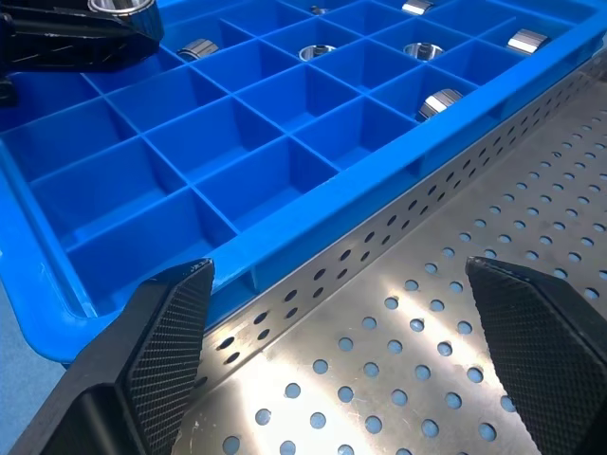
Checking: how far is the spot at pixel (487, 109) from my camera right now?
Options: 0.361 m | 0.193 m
0.193 m
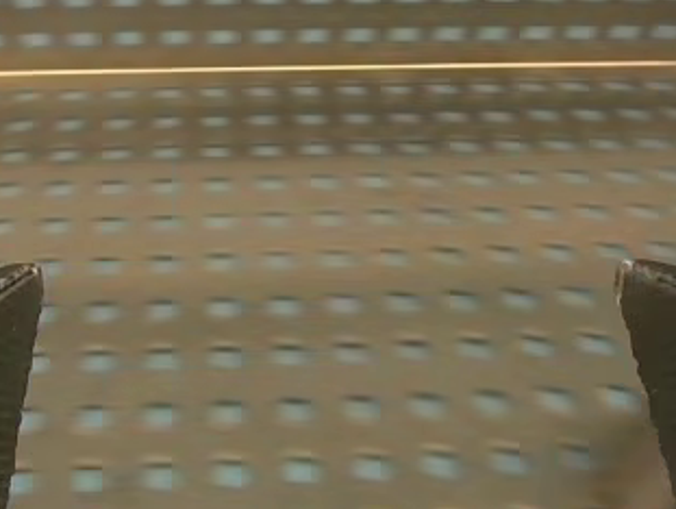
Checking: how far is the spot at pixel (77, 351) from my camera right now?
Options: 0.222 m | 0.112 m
0.222 m
